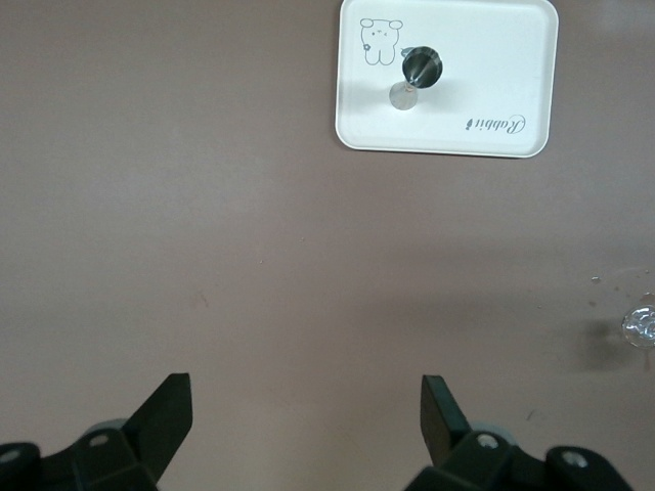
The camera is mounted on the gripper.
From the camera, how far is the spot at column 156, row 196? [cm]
57.6 cm
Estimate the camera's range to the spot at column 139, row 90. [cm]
56.0 cm
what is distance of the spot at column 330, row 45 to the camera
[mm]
560 mm
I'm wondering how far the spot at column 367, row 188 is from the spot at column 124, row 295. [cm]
39.5 cm
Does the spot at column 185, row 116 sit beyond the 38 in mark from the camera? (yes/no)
No
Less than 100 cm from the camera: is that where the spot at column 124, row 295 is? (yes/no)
Yes
